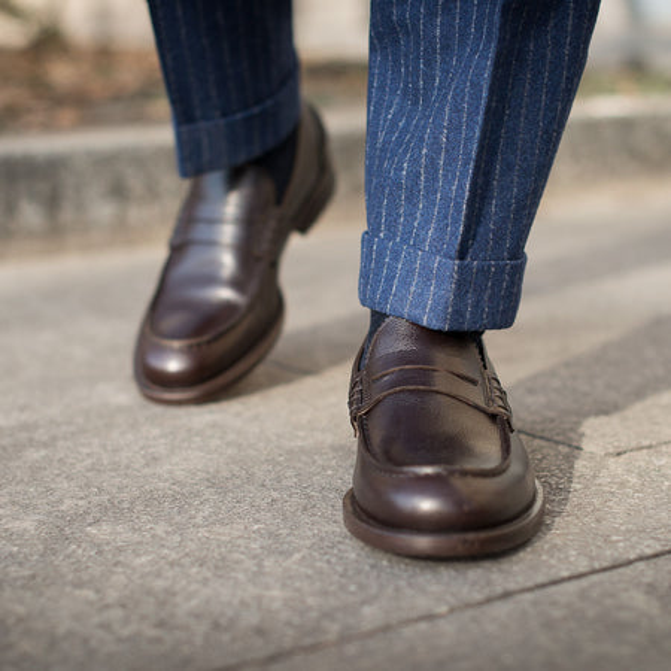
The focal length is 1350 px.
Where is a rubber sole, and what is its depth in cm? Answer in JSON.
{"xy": [446, 539], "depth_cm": 68.8}
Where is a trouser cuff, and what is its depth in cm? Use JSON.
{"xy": [439, 287], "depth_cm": 76.4}
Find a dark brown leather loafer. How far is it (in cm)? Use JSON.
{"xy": [227, 273], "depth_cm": 98.9}
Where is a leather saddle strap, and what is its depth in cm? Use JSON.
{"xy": [427, 383], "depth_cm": 75.5}
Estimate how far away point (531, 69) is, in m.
0.74
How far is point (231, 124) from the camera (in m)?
1.01
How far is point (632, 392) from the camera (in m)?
0.96
